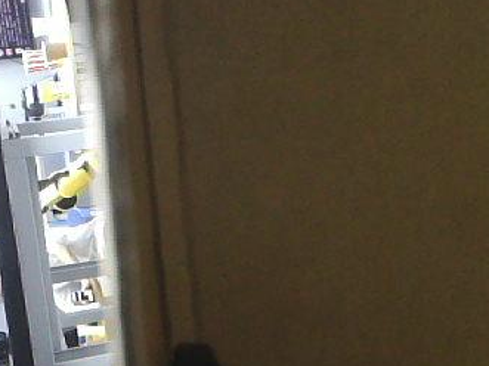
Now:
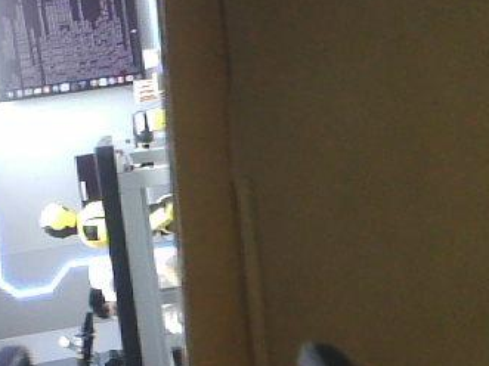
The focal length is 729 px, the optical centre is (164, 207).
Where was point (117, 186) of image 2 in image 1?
[1, 154]
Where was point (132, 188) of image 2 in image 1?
[17, 156]
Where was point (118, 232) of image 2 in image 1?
[2, 203]
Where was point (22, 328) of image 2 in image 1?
out of view
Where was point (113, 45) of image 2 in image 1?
[0, 15]
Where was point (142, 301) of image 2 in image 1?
[30, 278]
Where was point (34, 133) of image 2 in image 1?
out of view
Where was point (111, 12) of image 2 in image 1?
out of view
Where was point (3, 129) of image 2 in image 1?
out of view
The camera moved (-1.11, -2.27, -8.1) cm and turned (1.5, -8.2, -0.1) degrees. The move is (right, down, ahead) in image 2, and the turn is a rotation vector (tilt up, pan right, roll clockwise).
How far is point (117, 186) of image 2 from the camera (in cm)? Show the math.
Same point in image 1: (1, 154)
Lens distortion: small
With the camera's turn undone = (1, 154) rotated by (-1.5, 8.2, 0.1) degrees = (108, 174)
Disparity in y = 174 - 186 = -12 px
Pixels from centre = 174 - 207 = -33 px
Depth = (focal length · move down - pixels from centre · move ahead) / disparity = (729 · (-2.27) - (-33) · (-8.1)) / (-12) = (-1654.83 - 267.3) / (-12) = -1922.13 / (-12) = 160.2 cm
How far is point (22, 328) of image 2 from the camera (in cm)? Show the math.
Same point in image 1: out of view, so can't triangulate
Depth by eye ≈ 479.8 cm
